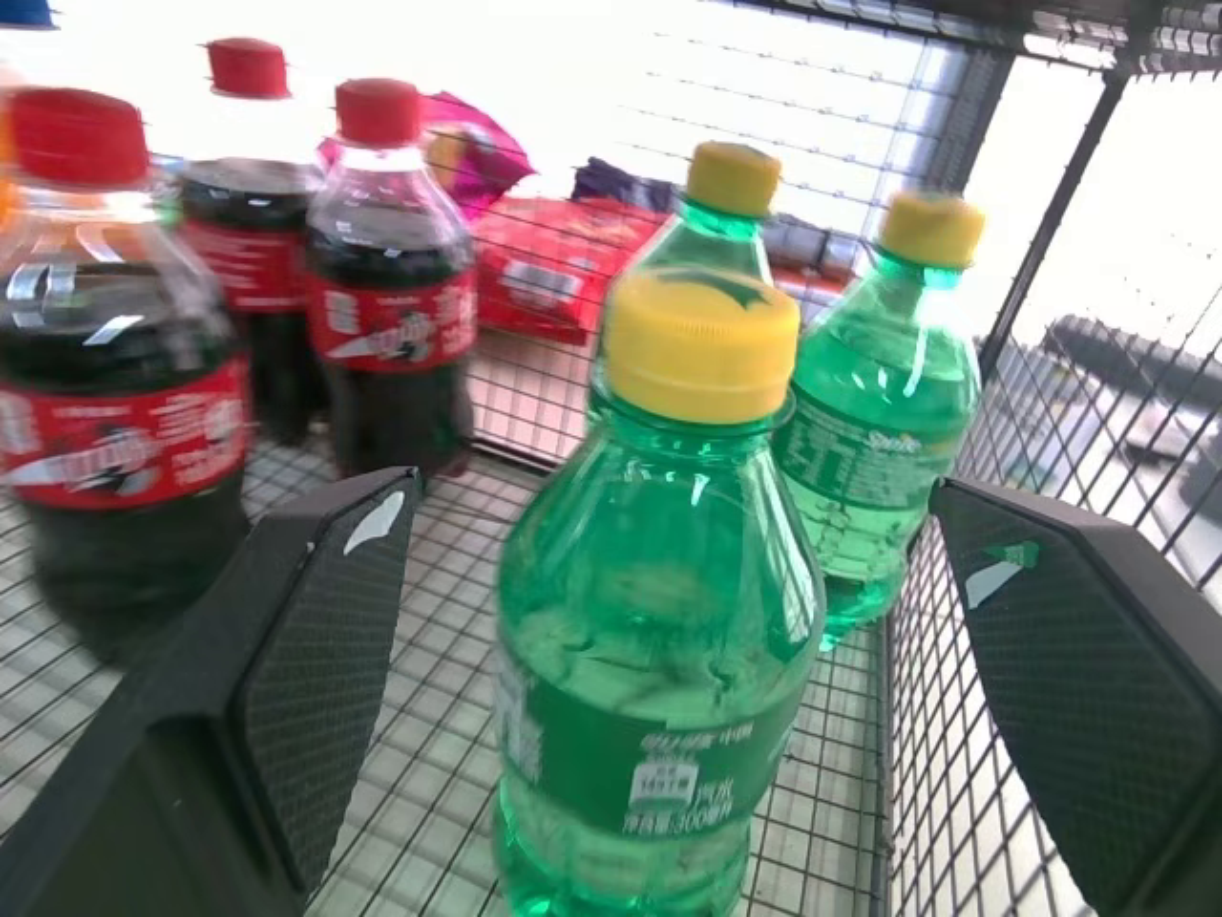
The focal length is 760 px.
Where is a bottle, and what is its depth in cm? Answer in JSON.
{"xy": [659, 633], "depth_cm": 11.7}
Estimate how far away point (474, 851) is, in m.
0.201
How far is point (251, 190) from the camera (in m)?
0.279
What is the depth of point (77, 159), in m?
0.167
